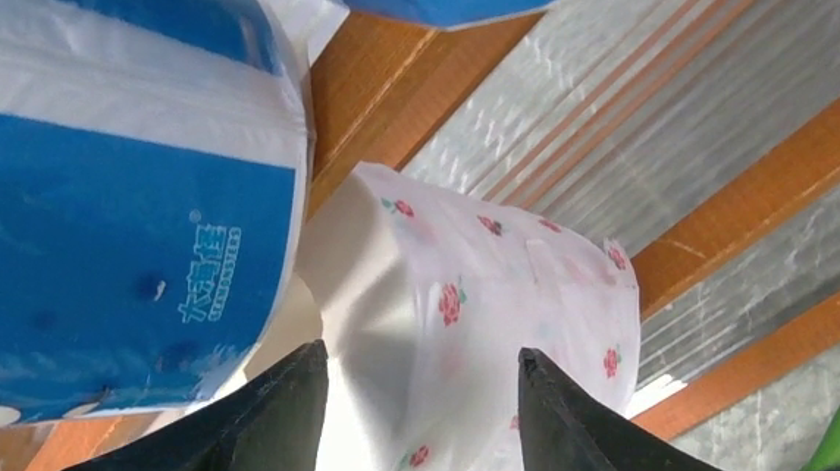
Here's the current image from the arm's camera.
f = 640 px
If the wrist camera were rolled a full turn about its viewing axis before the shot, which side of the blue roll at pixel (46, 194) would the flowered roll at pixel (470, 327) appear on, right or left?
Right
If the gripper swept sideways toward the blue roll at pixel (46, 194), which of its sides, left or right, would the gripper reach first, as seen from the camera?
Right
